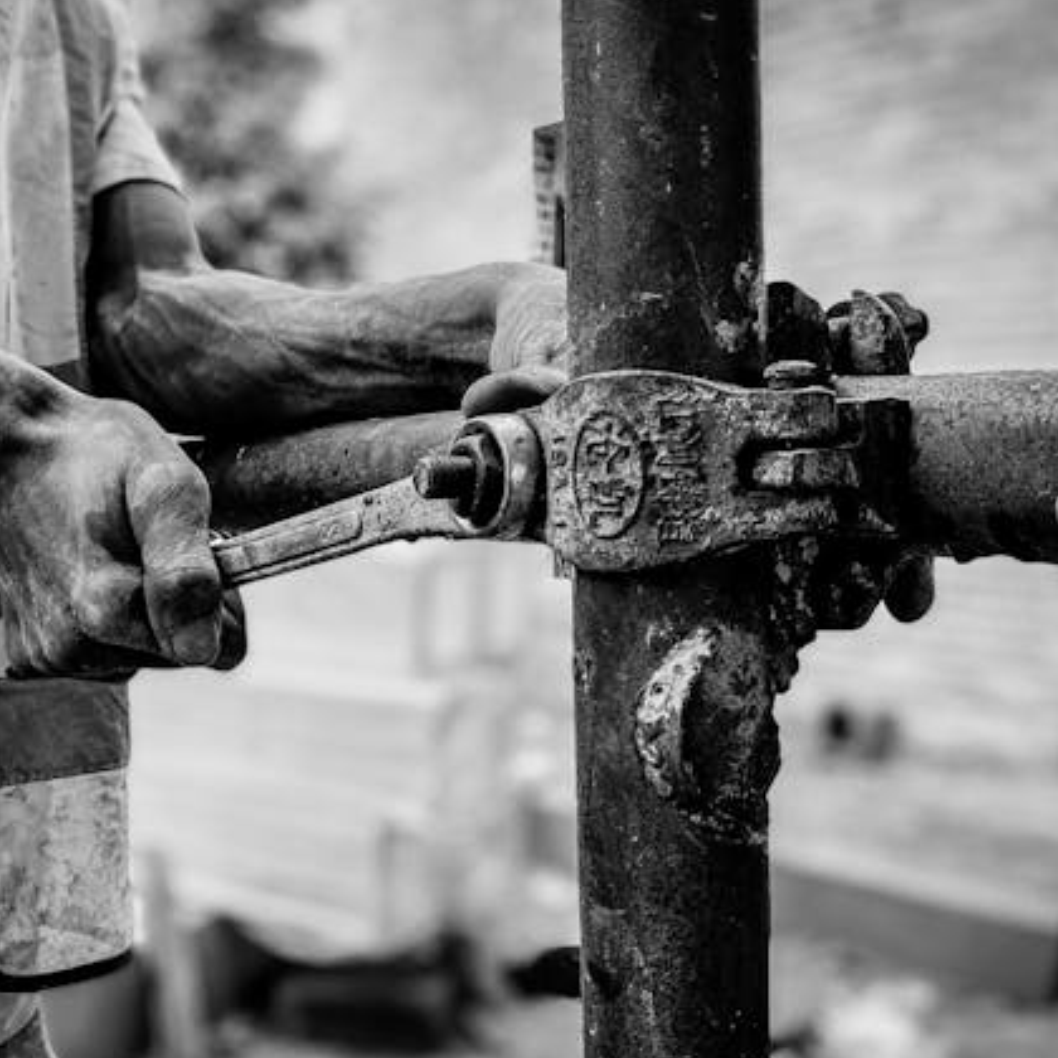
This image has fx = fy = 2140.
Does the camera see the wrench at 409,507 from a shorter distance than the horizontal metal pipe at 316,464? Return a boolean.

True

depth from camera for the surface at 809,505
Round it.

50 centimetres

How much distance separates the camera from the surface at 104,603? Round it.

56 centimetres

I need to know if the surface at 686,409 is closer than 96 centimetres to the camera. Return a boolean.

True

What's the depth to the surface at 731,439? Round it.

50 centimetres

